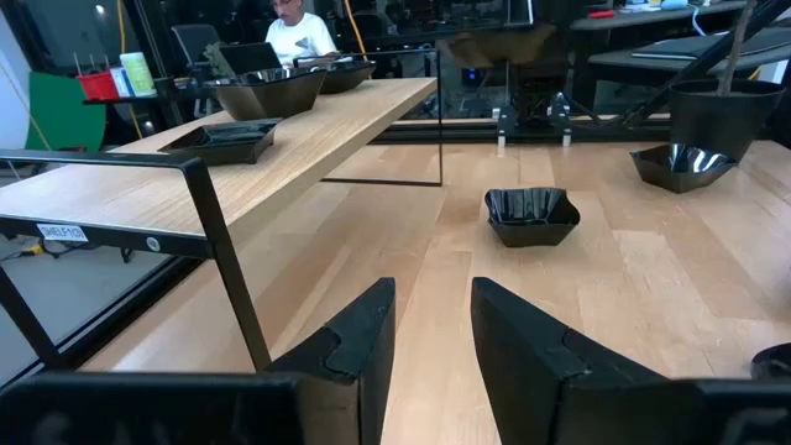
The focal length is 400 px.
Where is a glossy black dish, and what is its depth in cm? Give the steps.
Position in the image: (534, 215)
Endpoints: (488, 218), (580, 215)
Apparent size = √((580 − 488)² + (218 − 215)²) = 92 px
Real size ≈ 8.8 cm
Depth = focal length × real size ÷ apparent size = 400 × 8.8 ÷ 92 = 38.3 cm
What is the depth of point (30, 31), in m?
3.399
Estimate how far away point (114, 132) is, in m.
3.440
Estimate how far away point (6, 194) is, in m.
0.243
